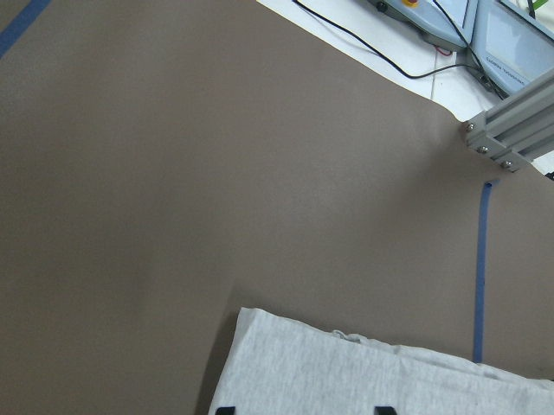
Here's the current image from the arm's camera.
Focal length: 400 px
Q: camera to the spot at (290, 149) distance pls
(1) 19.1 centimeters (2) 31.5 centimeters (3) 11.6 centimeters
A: 2
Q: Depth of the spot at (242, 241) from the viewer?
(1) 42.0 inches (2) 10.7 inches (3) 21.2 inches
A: 2
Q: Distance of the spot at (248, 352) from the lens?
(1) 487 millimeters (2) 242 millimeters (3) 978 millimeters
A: 2
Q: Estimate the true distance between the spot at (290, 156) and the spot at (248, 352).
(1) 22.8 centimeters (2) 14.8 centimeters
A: 2
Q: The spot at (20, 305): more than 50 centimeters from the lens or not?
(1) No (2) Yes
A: 1
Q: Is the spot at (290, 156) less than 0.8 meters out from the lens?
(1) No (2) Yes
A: 2
